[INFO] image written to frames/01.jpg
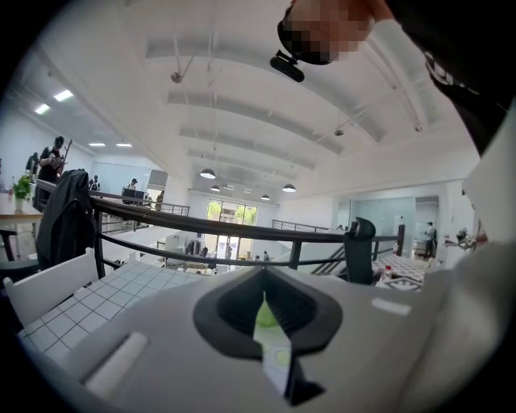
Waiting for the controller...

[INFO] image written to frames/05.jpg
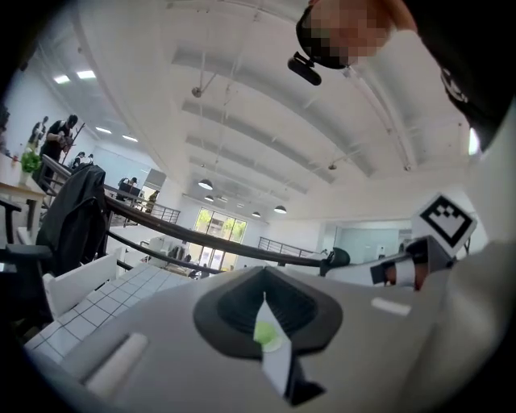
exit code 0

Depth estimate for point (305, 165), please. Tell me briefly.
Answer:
Measured from the camera, point (305, 165) is 3.78 meters away.
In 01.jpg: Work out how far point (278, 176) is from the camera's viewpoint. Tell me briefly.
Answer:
Measured from the camera, point (278, 176) is 5.70 meters away.
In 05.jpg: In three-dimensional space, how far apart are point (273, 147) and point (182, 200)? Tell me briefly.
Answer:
The direct distance between point (273, 147) and point (182, 200) works out to 5.17 meters.
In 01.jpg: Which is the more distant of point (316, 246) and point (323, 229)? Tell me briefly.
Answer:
From the camera's viewpoint, the farther of point (316, 246) and point (323, 229) is point (323, 229).
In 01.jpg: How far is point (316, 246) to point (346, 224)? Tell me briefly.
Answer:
From point (316, 246) to point (346, 224) it is 2.96 meters.
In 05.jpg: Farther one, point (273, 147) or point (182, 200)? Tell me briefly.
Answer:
Of point (273, 147) and point (182, 200), the more distant from the viewpoint is point (182, 200).
